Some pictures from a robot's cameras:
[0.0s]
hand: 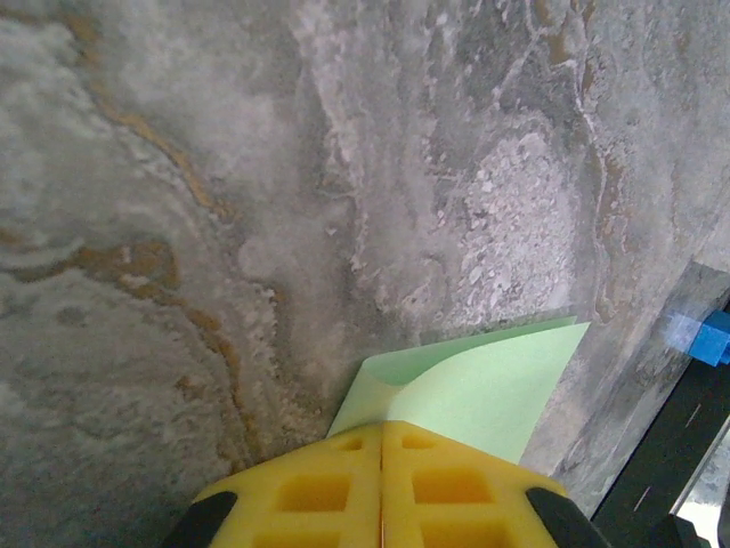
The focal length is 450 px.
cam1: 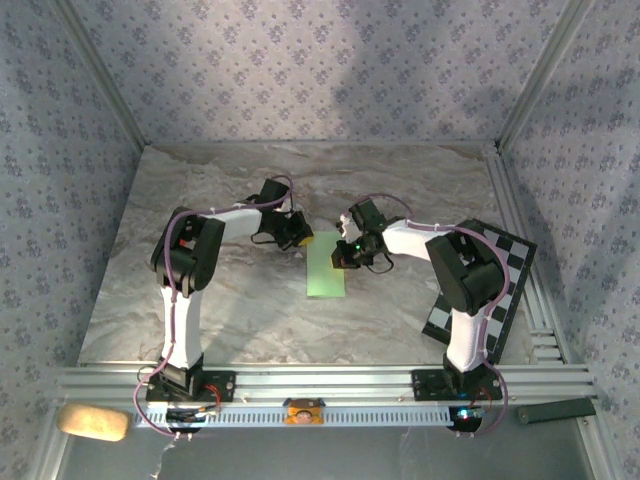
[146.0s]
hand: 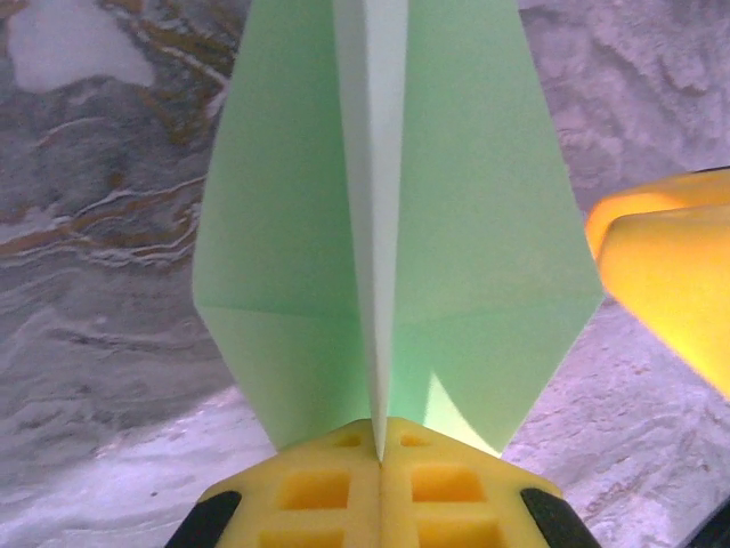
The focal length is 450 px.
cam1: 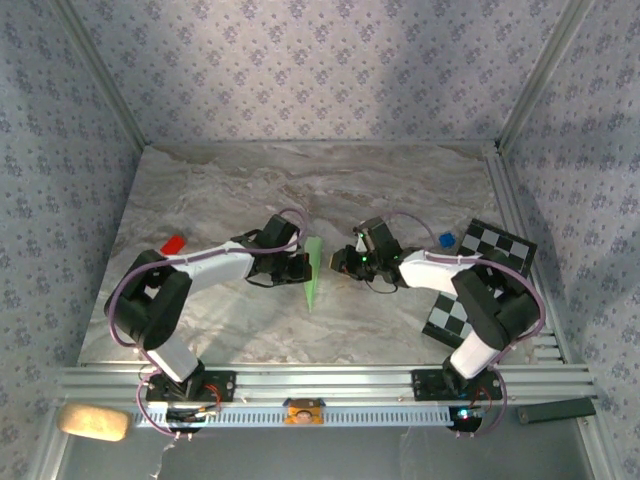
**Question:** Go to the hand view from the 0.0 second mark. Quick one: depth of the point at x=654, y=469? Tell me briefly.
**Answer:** 36.0 centimetres.

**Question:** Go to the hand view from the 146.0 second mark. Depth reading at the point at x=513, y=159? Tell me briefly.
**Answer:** Close to 7.4 centimetres.

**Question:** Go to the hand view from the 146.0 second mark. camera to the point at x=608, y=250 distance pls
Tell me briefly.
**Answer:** 9.8 centimetres, roughly.

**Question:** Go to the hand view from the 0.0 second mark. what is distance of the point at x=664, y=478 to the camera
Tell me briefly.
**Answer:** 35.4 centimetres, roughly.

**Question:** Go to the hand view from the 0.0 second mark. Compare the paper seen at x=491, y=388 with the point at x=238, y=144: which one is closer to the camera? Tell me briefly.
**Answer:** The nearer one is the point at x=238, y=144.

